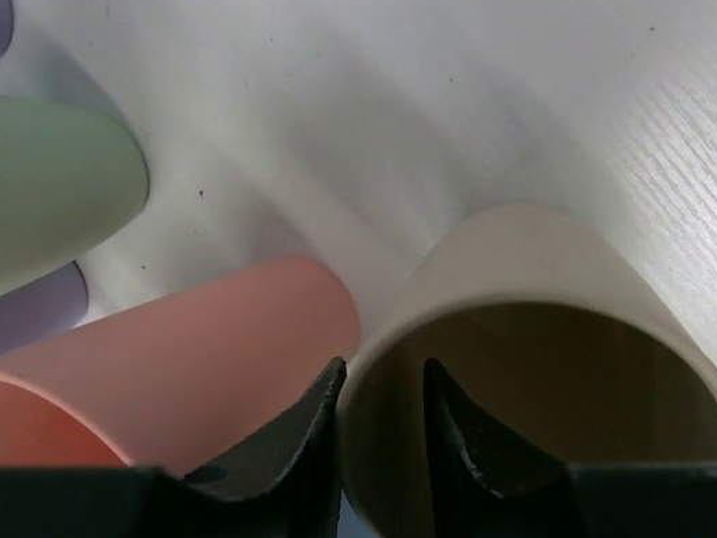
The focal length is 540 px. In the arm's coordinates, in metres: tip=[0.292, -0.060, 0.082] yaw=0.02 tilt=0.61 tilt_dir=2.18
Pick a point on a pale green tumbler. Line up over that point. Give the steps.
Pale green tumbler: pixel (50, 175)
Going straight down, the gripper lands at: (384, 368)
Error right in the image ≈ -0.134 m
Error up in the image ≈ 0.045 m
Image right, in the arm's axes = (cos(yaw), sin(yaw)) = (cos(0.02), sin(0.02)) = (1.000, 0.020)
Image up, in the arm's axes = (-sin(yaw), cos(yaw)) = (-0.020, 1.000)
Move = error right × image right + error up × image up = -0.134 × (1.000, 0.020) + 0.045 × (-0.020, 1.000) = (-0.135, 0.042) m
New position = tip + move = (0.292, -0.060) + (-0.135, 0.042) = (0.157, -0.018) m
Length of the move = √((-0.135)² + 0.042²) = 0.141 m
Lined up to begin with (within 0.02 m)? 0.141 ≥ 0.02, so no
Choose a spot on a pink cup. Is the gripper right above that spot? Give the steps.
Pink cup: pixel (168, 380)
Going straight down, the gripper lands at: (384, 368)
Error right in the image ≈ -0.045 m
Error up in the image ≈ 0.005 m, after correcting for the viewing angle (in raw pixels, the point is below the landing spot)
Image right, in the arm's axes = (cos(yaw), sin(yaw)) = (cos(0.02), sin(0.02)) = (1.000, 0.020)
Image up, in the arm's axes = (-sin(yaw), cos(yaw)) = (-0.020, 1.000)
Move = error right × image right + error up × image up = -0.045 × (1.000, 0.020) + 0.005 × (-0.020, 1.000) = (-0.045, 0.004) m
New position = tip + move = (0.292, -0.060) + (-0.045, 0.004) = (0.247, -0.056) m
Length of the move = √((-0.045)² + 0.004²) = 0.045 m
Lined up (within 0.02 m)? 0.045 ≥ 0.02, so no
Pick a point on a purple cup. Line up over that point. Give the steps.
Purple cup: pixel (46, 306)
Going straight down, the gripper lands at: (384, 368)
Error right in the image ≈ -0.194 m
Error up in the image ≈ -0.025 m, after correcting for the viewing angle (in raw pixels, the point is above the landing spot)
Image right, in the arm's axes = (cos(yaw), sin(yaw)) = (cos(0.02), sin(0.02)) = (1.000, 0.020)
Image up, in the arm's axes = (-sin(yaw), cos(yaw)) = (-0.020, 1.000)
Move = error right × image right + error up × image up = -0.194 × (1.000, 0.020) + (-0.025) × (-0.020, 1.000) = (-0.194, -0.029) m
New position = tip + move = (0.292, -0.060) + (-0.194, -0.029) = (0.098, -0.089) m
Length of the move = √((-0.194)² + (-0.029)²) = 0.196 m
Lined up to begin with (within 0.02 m)? 0.196 ≥ 0.02, so no
